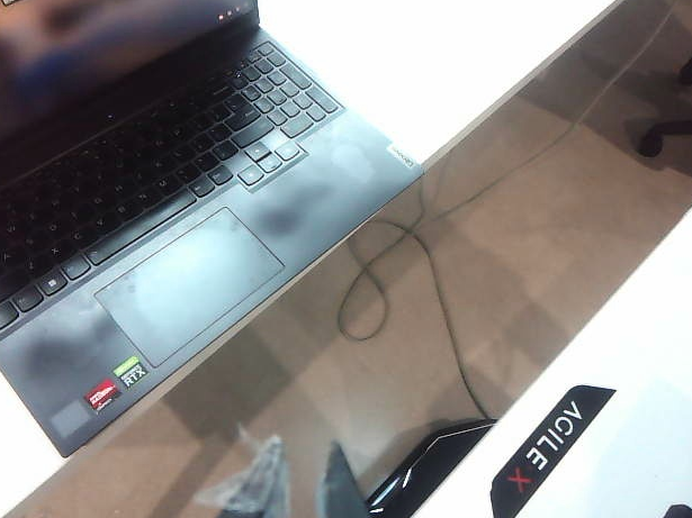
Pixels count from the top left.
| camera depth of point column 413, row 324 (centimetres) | 121.1 |
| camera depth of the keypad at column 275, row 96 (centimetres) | 48.1 |
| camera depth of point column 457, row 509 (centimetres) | 35.5 |
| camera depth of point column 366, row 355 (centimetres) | 116.6 |
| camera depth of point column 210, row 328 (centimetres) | 37.9 |
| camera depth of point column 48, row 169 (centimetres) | 42.7 |
